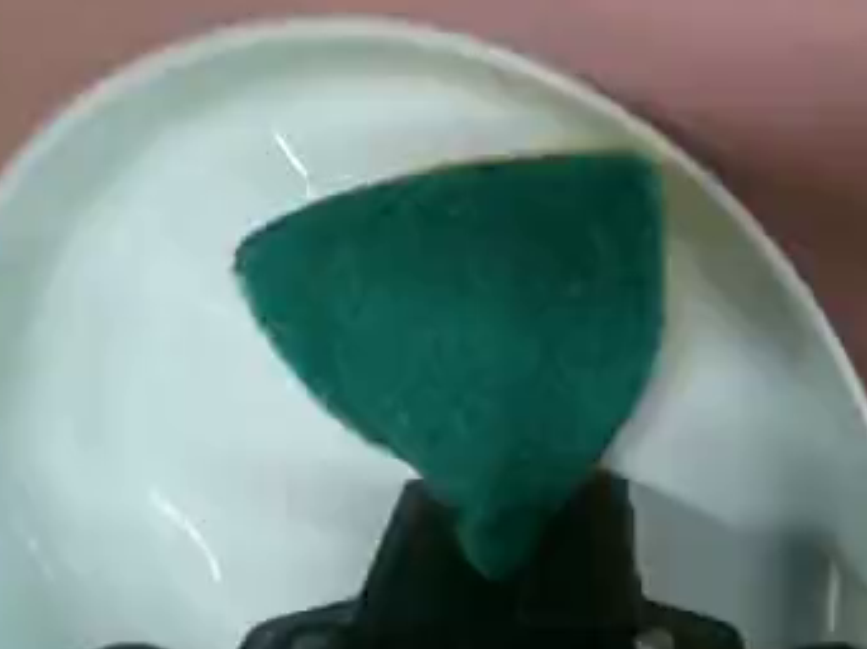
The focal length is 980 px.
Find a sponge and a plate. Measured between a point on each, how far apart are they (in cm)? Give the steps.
Sponge: at (465, 310), depth ≈ 13.2 cm
Plate: at (140, 482), depth ≈ 19.8 cm
Gap in the image plane ≈ 8.4 cm
Depth gap = 19.8 - 13.2 = 6.6 cm
Total distance = √(gap in the image plane² + depth gap²) = √(8.4² + 6.6²) = 10.7 cm
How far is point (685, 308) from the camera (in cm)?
15.9
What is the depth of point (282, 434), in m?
0.187
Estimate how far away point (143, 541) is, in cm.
20.0
